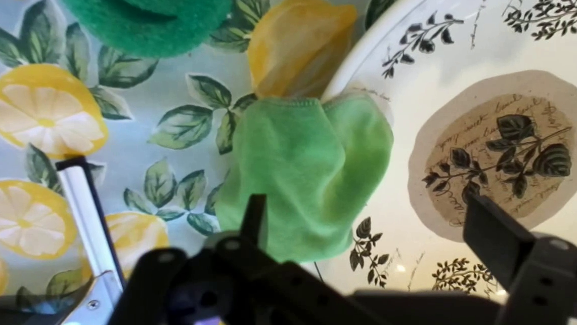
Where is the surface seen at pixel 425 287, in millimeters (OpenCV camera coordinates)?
(121, 110, 323)

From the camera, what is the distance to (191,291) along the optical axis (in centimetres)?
11.0

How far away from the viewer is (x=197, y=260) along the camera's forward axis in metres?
0.116

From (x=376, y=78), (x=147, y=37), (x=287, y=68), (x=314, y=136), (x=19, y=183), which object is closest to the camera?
(x=314, y=136)

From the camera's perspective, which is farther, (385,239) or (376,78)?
(385,239)

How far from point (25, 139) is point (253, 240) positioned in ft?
0.787

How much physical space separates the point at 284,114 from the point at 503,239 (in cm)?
11.5

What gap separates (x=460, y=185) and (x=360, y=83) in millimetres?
136

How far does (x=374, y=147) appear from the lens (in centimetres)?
23.0

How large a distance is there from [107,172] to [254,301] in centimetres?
23.6

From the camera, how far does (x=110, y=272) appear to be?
1.051 feet

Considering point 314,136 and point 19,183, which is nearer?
point 314,136

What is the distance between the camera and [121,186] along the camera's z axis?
0.296 meters

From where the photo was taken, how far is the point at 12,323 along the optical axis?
0.318 m

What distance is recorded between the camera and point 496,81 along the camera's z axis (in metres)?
0.263

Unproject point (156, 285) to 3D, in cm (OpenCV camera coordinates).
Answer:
(-3.4, 3.2, 9.6)

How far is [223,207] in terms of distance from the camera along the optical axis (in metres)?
0.263

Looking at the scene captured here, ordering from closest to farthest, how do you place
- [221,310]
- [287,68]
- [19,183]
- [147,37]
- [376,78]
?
[221,310]
[147,37]
[376,78]
[287,68]
[19,183]

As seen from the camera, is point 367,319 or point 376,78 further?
point 376,78

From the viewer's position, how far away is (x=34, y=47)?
0.829 feet

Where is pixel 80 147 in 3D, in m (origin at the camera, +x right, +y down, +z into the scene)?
(-0.155, -0.011, 0.282)

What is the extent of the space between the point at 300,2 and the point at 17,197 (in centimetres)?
26.1
